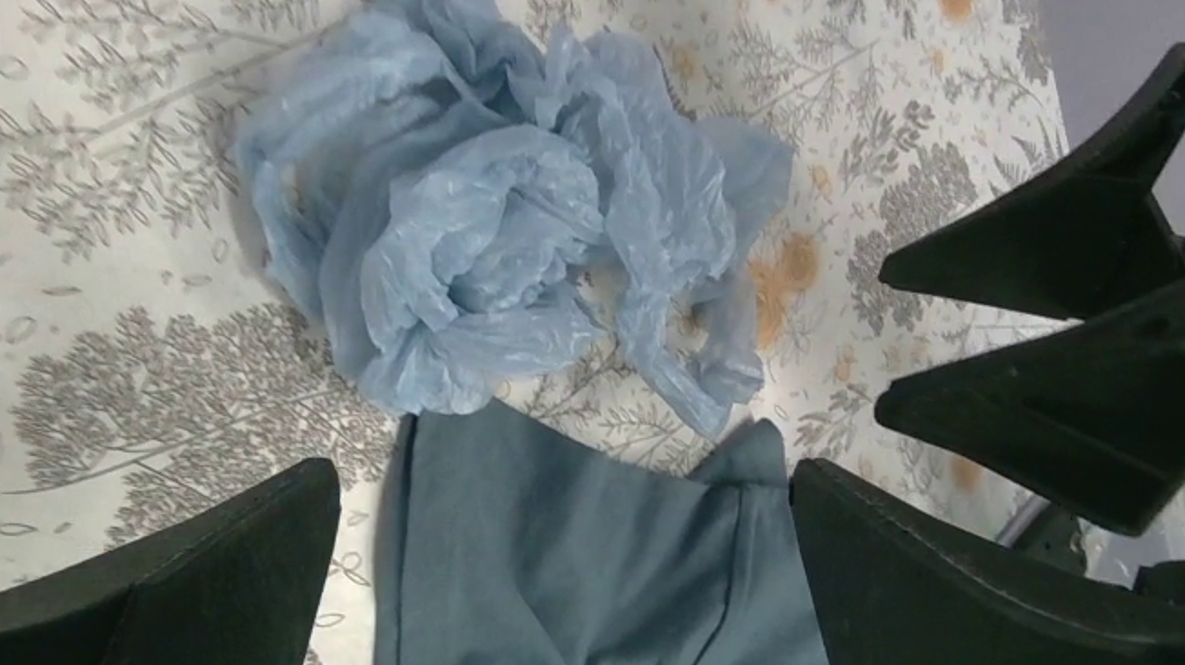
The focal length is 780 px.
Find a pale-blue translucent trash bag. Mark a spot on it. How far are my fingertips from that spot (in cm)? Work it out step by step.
Where the fingertips would meet: at (568, 466), depth ~ 14.9 cm
Pale-blue translucent trash bag: at (471, 164), depth ~ 23.1 cm
Forward = object depth - fingertip depth = 23.1 - 14.9 = 8.2 cm
Right of the fingertips ~ -3.0 cm
Down from the fingertips ~ -7.9 cm
Distance = sqrt(forward**2 + right**2 + down**2) = sqrt(8.2**2 + (-3.0)**2 + (-7.9)**2) = 11.8 cm
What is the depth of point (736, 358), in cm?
34.8
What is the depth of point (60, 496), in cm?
22.6
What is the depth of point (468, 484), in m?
0.29
